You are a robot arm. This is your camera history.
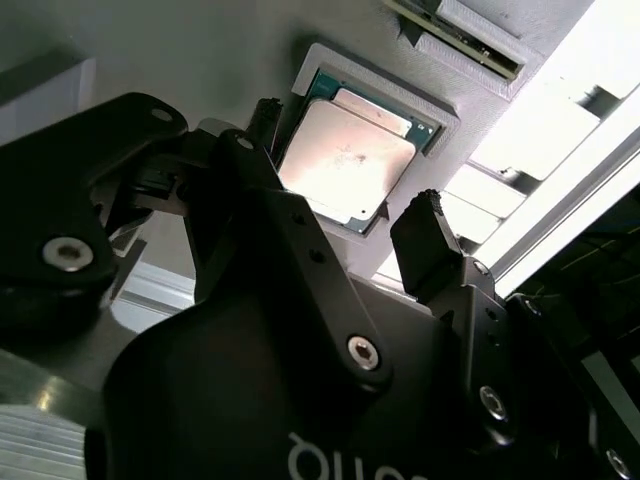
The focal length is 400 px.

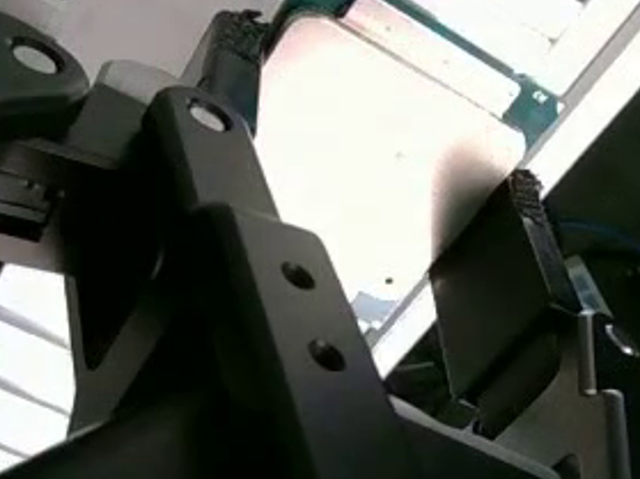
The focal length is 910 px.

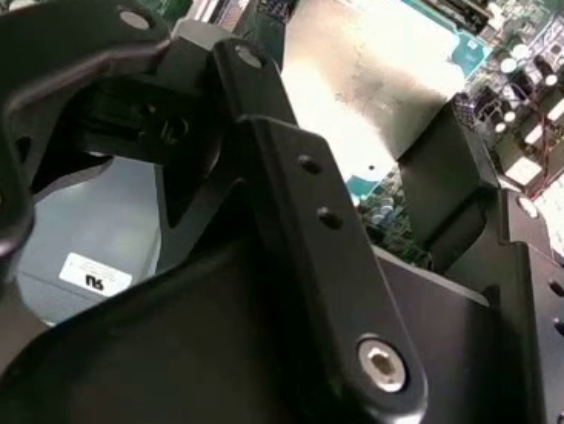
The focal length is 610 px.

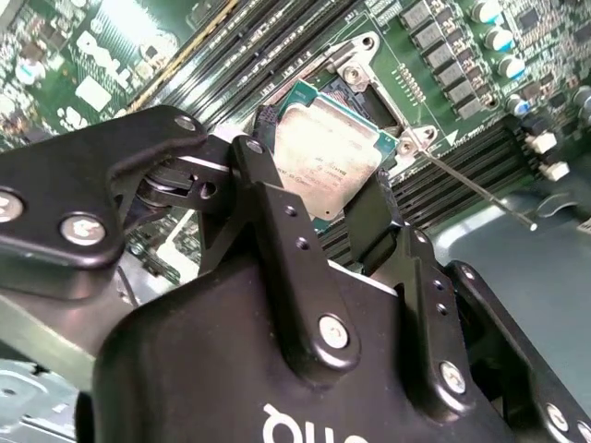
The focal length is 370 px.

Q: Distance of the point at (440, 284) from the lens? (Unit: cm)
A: 10.1
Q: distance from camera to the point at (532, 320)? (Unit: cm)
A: 16.4
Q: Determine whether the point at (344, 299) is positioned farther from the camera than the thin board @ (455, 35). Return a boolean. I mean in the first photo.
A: False
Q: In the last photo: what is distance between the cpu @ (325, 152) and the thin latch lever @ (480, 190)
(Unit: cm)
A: 6.7
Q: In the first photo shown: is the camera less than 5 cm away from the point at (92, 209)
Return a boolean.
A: False
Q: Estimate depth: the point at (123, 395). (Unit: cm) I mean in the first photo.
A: 5.5
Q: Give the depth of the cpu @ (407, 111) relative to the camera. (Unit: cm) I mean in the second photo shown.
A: 14.5
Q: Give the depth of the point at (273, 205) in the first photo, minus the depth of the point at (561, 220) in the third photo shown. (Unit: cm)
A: -21.3
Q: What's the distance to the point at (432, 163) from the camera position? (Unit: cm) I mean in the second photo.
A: 15.1
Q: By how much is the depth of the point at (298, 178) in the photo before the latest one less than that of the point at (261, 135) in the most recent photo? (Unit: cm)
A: 4.3
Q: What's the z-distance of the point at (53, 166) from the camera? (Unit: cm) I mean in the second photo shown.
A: 10.4
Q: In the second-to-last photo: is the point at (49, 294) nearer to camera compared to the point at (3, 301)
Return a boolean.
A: False
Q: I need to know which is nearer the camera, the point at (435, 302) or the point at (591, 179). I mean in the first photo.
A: point at (435, 302)
